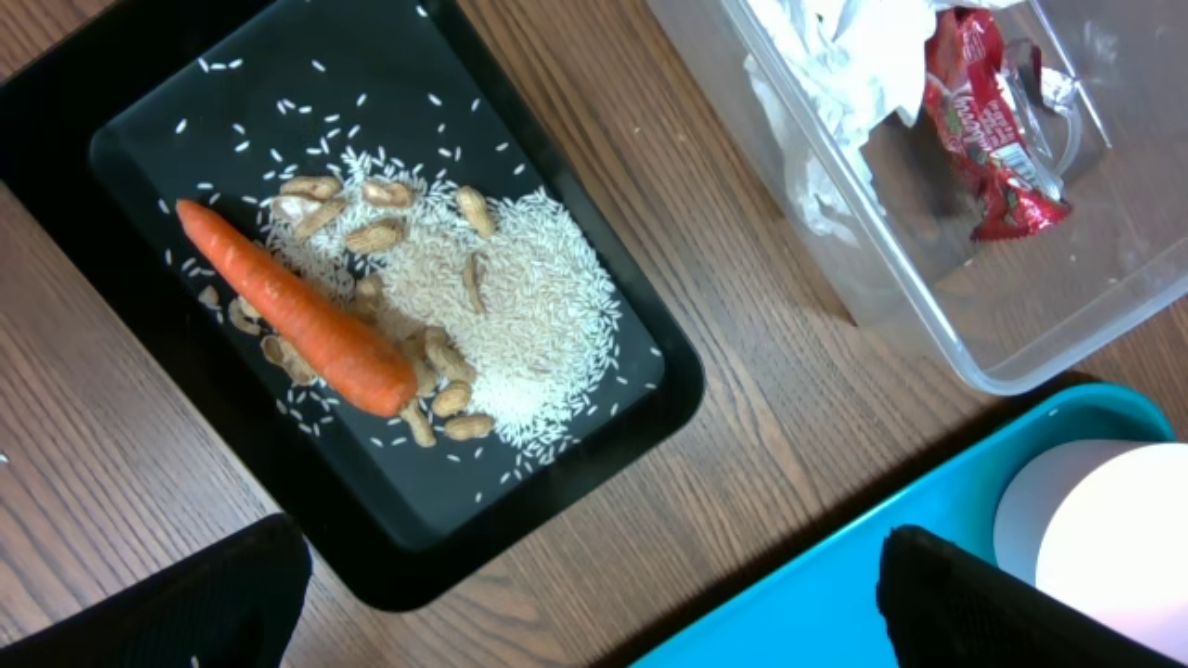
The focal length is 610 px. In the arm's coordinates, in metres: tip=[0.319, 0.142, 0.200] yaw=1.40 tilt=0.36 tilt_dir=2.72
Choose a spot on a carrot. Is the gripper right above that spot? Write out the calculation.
Carrot: at (361, 364)
Spot straight below the gripper: (556, 360)
Offset right in the image ≈ -0.086 m
Offset up in the image ≈ 0.002 m
Image right, in the arm's axes = (cos(yaw), sin(yaw)) = (cos(1.40), sin(1.40)) = (0.170, 0.985)
Image up, in the arm's axes = (-sin(yaw), cos(yaw)) = (-0.985, 0.170)
Move = offset right · image right + offset up · image up = -0.086 · (0.170, 0.985) + 0.002 · (-0.985, 0.170) = (-0.017, -0.084) m
New position = tip + move = (0.319, 0.142) + (-0.017, -0.084) = (0.302, 0.058) m
Length of the move = √((-0.017)² + (-0.084)²) = 0.086 m
Lined up (within 0.02 m)? 0.086 ≥ 0.02, so no
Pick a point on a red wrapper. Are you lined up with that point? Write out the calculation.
Red wrapper: at (1012, 182)
Spot straight below the gripper: (556, 360)
Offset right in the image ≈ 0.184 m
Offset up in the image ≈ 0.081 m
Image right, in the arm's axes = (cos(yaw), sin(yaw)) = (cos(1.40), sin(1.40)) = (0.170, 0.985)
Image up, in the arm's axes = (-sin(yaw), cos(yaw)) = (-0.985, 0.170)
Move = offset right · image right + offset up · image up = 0.184 · (0.170, 0.985) + 0.081 · (-0.985, 0.170) = (-0.049, 0.195) m
New position = tip + move = (0.319, 0.142) + (-0.049, 0.195) = (0.270, 0.337) m
Length of the move = √((-0.049)² + 0.195²) = 0.201 m
Lined up (within 0.02 m)? 0.201 ≥ 0.02, so no
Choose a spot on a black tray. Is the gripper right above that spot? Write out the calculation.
Black tray: at (117, 75)
Spot straight below the gripper: (556, 360)
Offset right in the image ≈ -0.190 m
Offset up in the image ≈ 0.126 m
Image right, in the arm's axes = (cos(yaw), sin(yaw)) = (cos(1.40), sin(1.40)) = (0.170, 0.985)
Image up, in the arm's axes = (-sin(yaw), cos(yaw)) = (-0.985, 0.170)
Move = offset right · image right + offset up · image up = -0.190 · (0.170, 0.985) + 0.126 · (-0.985, 0.170) = (-0.156, -0.166) m
New position = tip + move = (0.319, 0.142) + (-0.156, -0.166) = (0.163, -0.024) m
Length of the move = √((-0.156)² + (-0.166)²) = 0.228 m
Lined up (within 0.02 m)? 0.228 ≥ 0.02, so no
